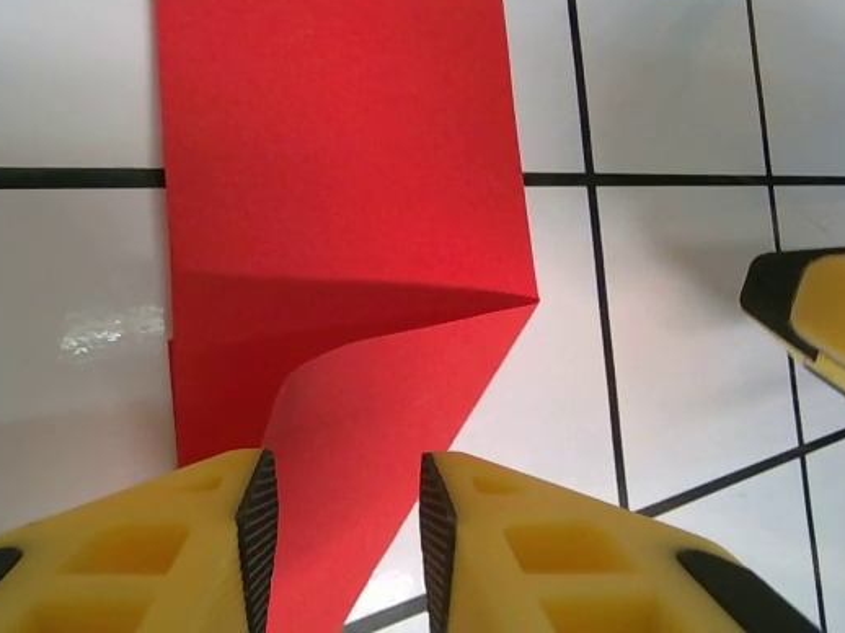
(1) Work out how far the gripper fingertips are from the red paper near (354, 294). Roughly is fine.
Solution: 0.06 metres.
